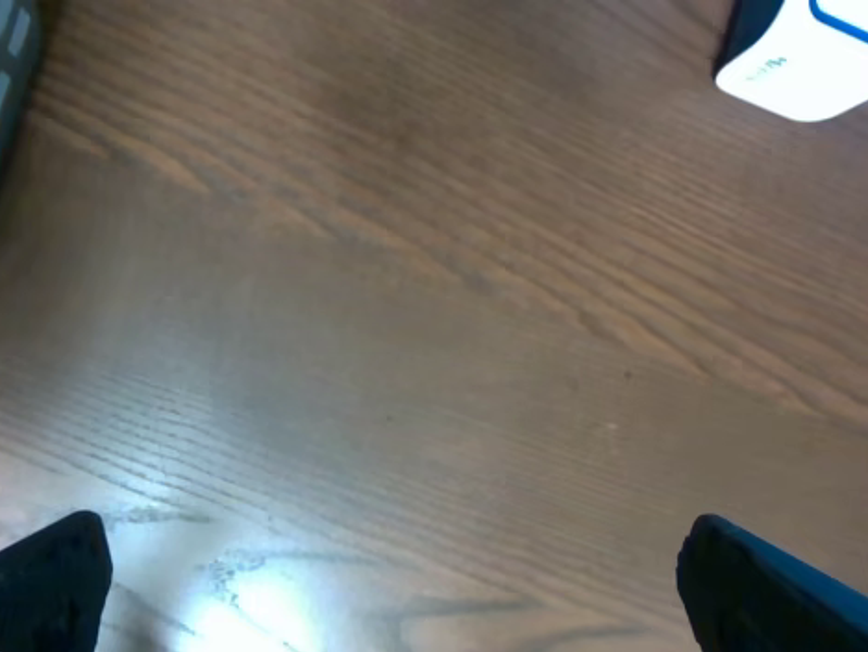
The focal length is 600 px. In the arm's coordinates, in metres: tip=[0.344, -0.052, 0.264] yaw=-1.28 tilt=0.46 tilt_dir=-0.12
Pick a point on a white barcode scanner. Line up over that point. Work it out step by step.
White barcode scanner: pixel (817, 52)
Going straight down, the gripper lands at: (298, 372)
Offset right in the image ≈ 0.297 m
Offset up in the image ≈ 0.194 m
Image right, in the arm's axes = (cos(yaw), sin(yaw)) = (cos(-1.28), sin(-1.28)) = (0.287, -0.958)
Image up, in the arm's axes = (-sin(yaw), cos(yaw)) = (0.958, 0.287)
Move = offset right × image right + offset up × image up = 0.297 × (0.287, -0.958) + 0.194 × (0.958, 0.287) = (0.271, -0.229) m
Goal = tip + move = (0.344, -0.052) + (0.271, -0.229) = (0.615, -0.281) m
Distance to move = √(0.271² + (-0.229)²) = 0.355 m
Lined up before moving (within 0.02 m)? 0.355 ≥ 0.02, so no
